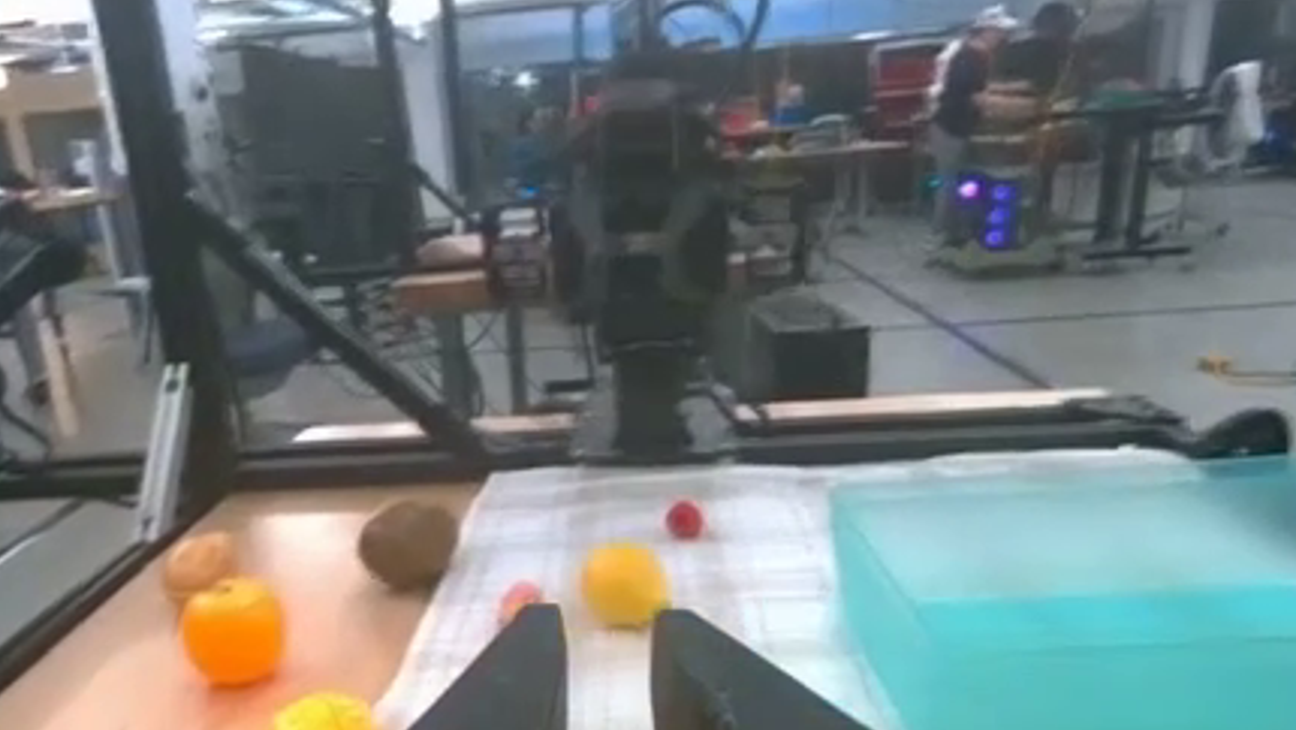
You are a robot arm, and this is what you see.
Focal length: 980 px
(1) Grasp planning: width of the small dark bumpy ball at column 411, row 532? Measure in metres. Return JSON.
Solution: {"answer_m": 0.059}
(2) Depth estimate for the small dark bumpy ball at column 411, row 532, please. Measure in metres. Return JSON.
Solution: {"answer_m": 0.589}
